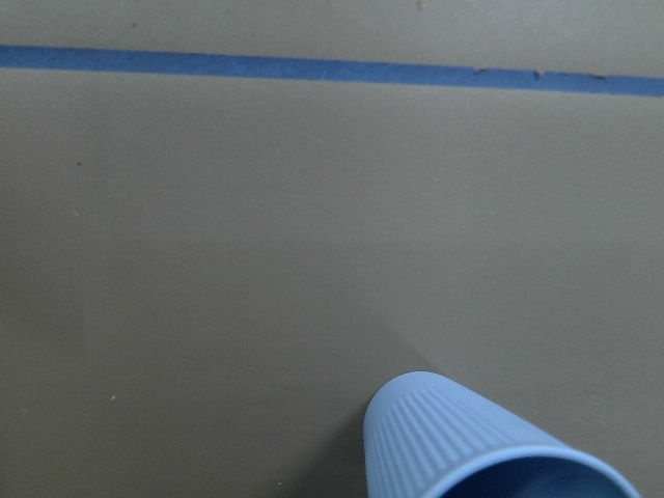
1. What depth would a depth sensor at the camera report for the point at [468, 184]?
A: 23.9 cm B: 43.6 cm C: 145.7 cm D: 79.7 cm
A
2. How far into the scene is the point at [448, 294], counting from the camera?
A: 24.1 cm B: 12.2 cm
A
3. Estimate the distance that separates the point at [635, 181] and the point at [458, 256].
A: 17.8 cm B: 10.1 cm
B
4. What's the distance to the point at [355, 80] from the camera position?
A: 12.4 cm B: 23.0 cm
B
